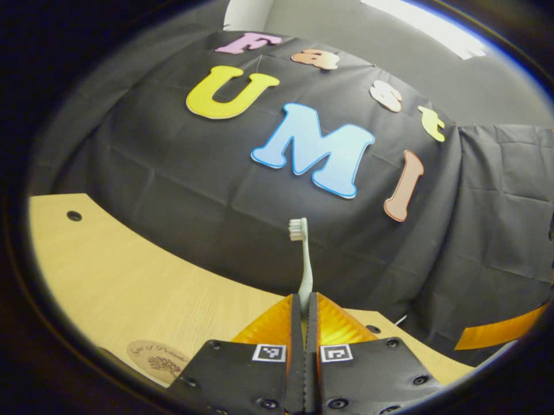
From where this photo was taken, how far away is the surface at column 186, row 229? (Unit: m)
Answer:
0.588 m
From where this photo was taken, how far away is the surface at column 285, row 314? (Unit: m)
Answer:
0.098 m
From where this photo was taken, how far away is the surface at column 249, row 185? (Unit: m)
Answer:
0.627 m
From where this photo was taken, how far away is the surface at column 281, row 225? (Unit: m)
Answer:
0.633 m
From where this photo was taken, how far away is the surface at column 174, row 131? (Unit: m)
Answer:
0.592 m
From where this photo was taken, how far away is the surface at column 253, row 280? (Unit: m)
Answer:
0.614 m
